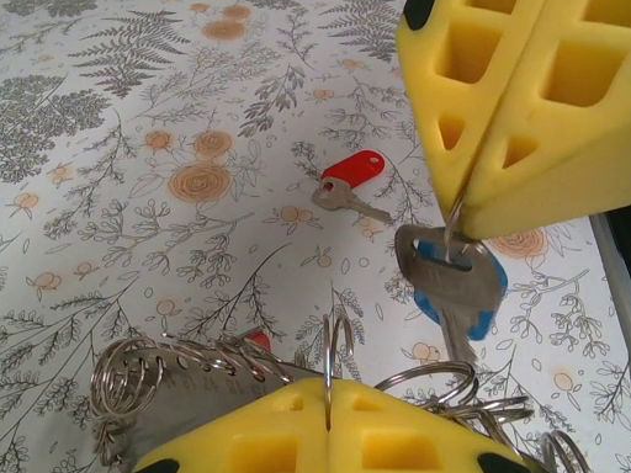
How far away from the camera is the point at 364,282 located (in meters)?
0.27

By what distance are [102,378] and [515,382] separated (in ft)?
0.64

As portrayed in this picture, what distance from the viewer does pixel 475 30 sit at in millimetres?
86

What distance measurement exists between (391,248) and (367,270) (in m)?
0.02

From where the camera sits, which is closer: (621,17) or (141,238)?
(621,17)

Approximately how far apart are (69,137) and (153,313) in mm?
171

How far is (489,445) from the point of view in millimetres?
67

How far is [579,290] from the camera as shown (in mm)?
272

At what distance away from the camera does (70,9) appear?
0.47 metres

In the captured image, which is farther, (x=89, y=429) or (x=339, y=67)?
(x=339, y=67)

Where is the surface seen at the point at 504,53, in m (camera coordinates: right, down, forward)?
(0.033, -0.032, 0.082)

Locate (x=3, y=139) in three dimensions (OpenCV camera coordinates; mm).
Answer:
(-220, -68, 335)

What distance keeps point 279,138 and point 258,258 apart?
112 millimetres

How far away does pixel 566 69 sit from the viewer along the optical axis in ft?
0.27

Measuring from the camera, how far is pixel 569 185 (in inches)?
3.26

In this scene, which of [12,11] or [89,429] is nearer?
[89,429]

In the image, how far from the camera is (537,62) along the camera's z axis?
0.08 m
